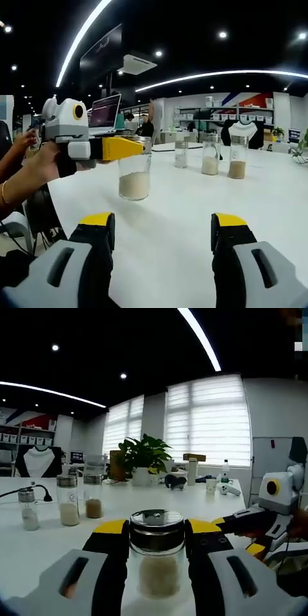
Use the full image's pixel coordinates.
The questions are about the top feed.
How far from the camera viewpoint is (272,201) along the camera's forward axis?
0.607ft

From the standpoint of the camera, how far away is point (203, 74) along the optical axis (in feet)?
10.813

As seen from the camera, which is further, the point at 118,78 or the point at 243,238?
the point at 118,78

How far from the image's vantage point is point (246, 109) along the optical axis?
153.36 inches

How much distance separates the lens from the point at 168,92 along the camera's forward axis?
211.18 inches

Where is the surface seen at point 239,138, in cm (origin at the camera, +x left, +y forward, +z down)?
(-23.0, 31.2, -4.3)

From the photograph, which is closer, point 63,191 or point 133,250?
point 133,250

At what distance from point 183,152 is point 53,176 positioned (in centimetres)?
37.6

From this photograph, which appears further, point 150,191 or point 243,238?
point 150,191

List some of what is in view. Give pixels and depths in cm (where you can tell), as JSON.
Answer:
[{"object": "table", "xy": [280, 205]}, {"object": "laptop", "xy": [104, 110], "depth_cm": 87.5}]

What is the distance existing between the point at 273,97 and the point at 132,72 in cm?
484.7

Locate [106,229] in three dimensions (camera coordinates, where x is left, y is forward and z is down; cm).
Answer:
(3.4, 8.1, 5.3)

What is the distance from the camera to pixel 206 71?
356.3 cm

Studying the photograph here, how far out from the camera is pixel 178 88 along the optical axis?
17.228 feet

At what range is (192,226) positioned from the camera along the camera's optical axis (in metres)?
0.168

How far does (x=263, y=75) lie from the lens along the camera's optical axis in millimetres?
2762

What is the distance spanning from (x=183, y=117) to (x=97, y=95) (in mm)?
3693

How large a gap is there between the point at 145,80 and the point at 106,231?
535.0 centimetres
